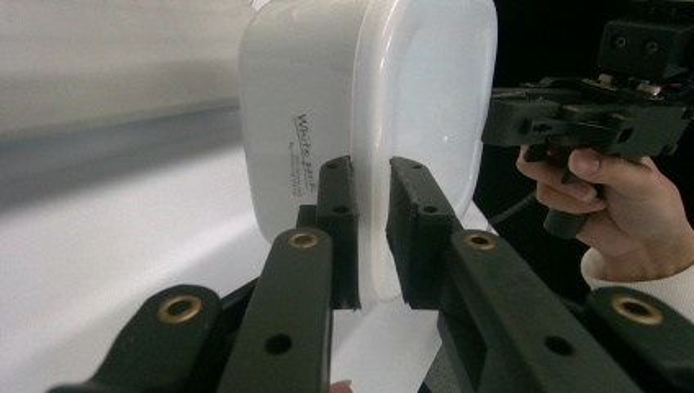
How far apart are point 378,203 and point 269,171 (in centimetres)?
6.7

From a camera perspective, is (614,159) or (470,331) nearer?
(470,331)

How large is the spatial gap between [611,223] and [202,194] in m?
0.311

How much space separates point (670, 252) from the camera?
253mm

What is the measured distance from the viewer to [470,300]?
2.53 inches

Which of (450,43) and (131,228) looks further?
(131,228)

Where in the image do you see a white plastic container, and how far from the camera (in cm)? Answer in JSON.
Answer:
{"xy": [360, 123], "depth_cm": 10.9}

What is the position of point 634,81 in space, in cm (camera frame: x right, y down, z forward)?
(18.3, -7.4, 22.4)

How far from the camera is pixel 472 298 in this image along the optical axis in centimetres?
6.4

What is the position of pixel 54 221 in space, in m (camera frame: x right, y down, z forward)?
(-0.170, 0.015, 0.205)

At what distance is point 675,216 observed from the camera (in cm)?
23.8

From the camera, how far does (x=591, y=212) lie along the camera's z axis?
265 millimetres

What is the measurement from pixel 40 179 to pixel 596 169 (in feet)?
1.091

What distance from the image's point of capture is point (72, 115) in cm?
22.5

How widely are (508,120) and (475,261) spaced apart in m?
0.147

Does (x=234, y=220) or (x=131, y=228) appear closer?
(x=131, y=228)

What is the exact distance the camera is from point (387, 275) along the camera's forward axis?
13.7cm

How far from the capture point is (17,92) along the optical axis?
212mm
